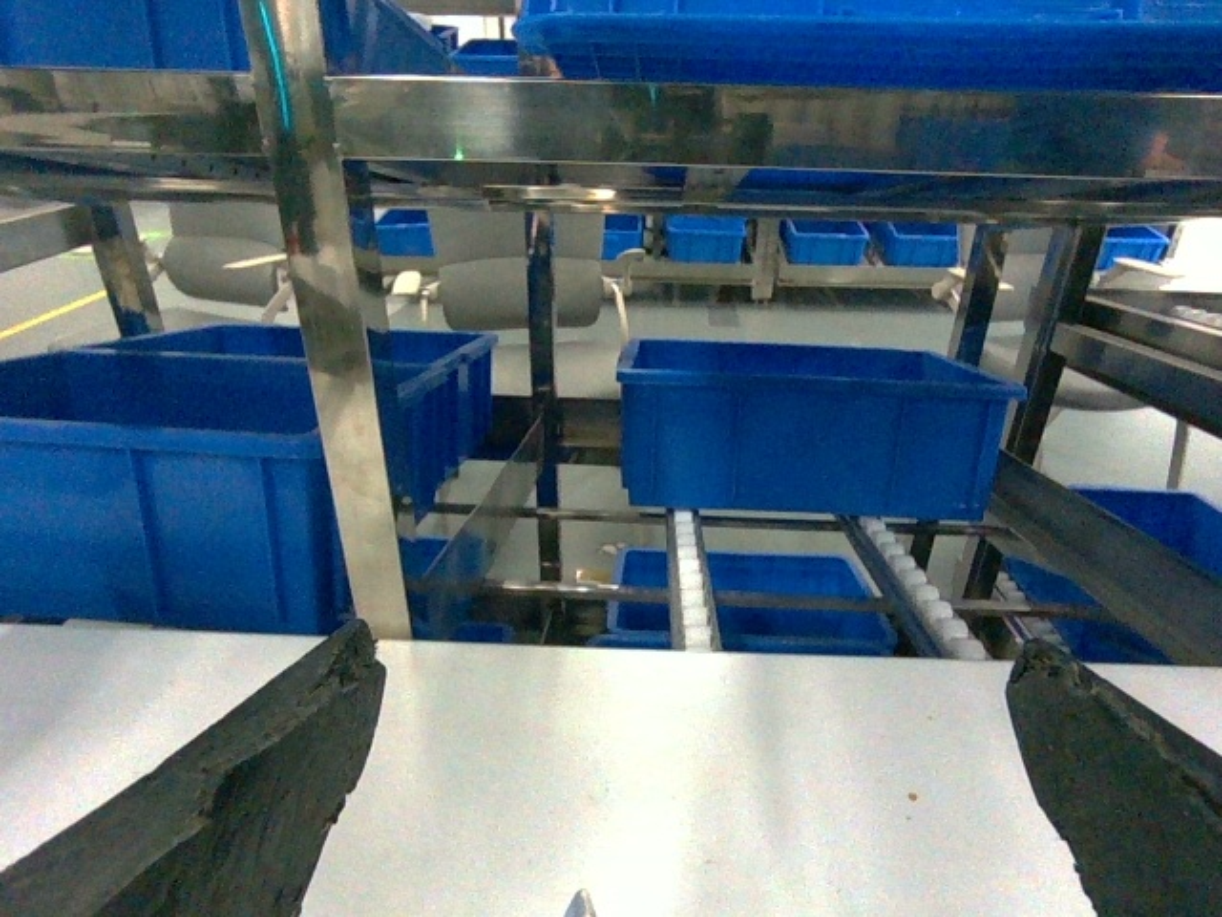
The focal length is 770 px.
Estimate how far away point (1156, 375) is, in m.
0.868
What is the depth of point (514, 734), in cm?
45.4
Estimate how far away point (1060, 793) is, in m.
0.090
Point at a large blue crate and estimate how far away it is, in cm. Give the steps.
Position in the image: (881, 457)
Endpoints: (623, 420), (998, 438)
Apparent size = sqrt((998 - 623)^2 + (438 - 420)^2) = 375 px
True size: about 44.1 cm
Distance from the camera = focal length * true size / apparent size = 770 * 44.1 / 375 = 90.6 cm
